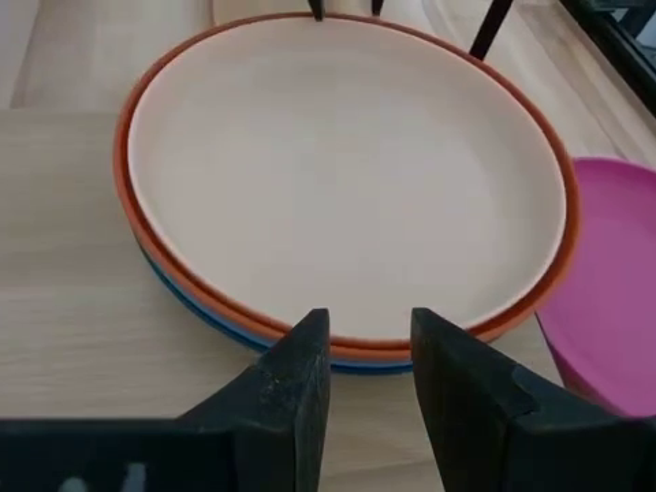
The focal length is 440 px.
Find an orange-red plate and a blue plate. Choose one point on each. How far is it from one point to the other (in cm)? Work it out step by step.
Orange-red plate: at (142, 235), depth ≈ 15.4 cm
Blue plate: at (196, 308), depth ≈ 15.8 cm
Difference in the image plane ≈ 3.1 cm
Depth difference = 15.8 - 15.4 = 0.4 cm
Total distance = √(difference in the image plane² + depth difference²) = √(3.1² + 0.4²) = 3.1 cm
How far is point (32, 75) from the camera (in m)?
0.310
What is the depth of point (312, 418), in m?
0.072
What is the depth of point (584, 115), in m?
0.388
